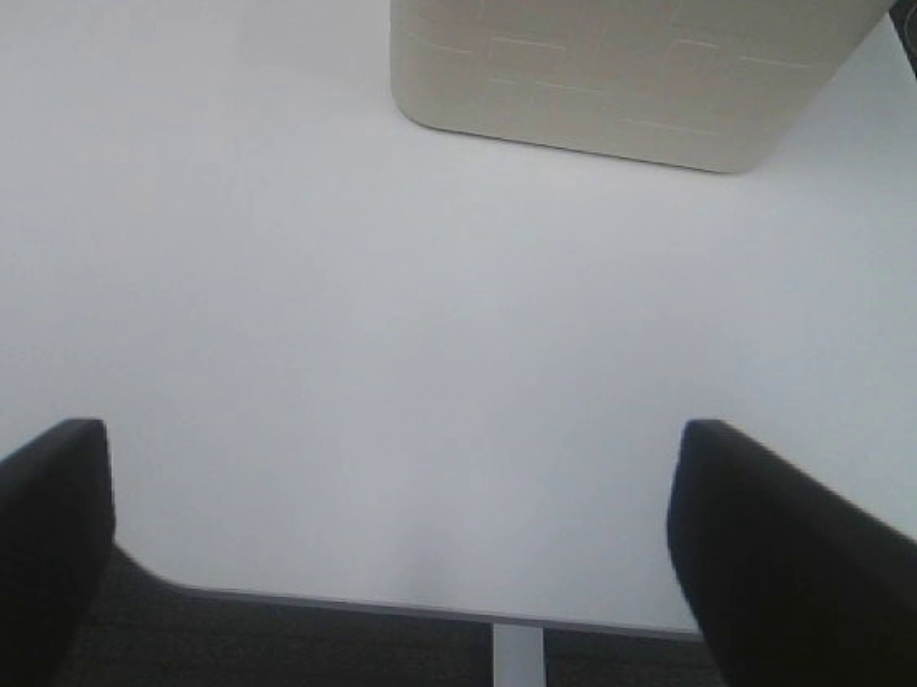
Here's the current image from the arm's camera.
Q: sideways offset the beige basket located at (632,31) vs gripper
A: right 11.2 cm
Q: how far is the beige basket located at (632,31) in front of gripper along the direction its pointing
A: 27.4 cm
